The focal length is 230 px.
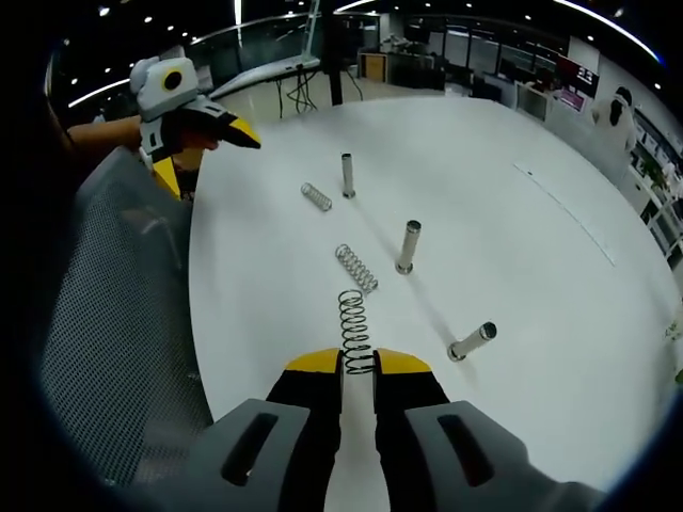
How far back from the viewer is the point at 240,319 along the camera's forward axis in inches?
7.48

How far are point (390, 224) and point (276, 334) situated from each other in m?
0.167

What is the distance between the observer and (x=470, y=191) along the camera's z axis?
29.2 cm

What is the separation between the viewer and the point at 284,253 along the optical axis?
23.7cm

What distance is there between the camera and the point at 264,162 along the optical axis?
370 millimetres

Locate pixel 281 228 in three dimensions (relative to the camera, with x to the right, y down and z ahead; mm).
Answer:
(-82, -28, 260)

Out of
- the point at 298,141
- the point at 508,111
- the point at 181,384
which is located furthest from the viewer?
the point at 508,111

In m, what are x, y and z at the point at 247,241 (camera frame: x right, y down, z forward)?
(-0.123, -0.013, 0.251)

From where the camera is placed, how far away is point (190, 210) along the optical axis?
30.9 cm

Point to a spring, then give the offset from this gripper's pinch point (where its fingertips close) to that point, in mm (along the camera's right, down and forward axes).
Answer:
[353, 315], offset (-1, -8, 64)

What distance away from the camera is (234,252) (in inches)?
9.51

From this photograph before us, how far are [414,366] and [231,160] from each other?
479mm

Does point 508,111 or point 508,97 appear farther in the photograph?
point 508,97

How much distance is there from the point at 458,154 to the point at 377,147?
157mm

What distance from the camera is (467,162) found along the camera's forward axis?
0.346m

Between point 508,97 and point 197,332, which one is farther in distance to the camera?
point 508,97

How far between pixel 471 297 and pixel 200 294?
0.281 metres

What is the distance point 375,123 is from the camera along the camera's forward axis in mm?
459
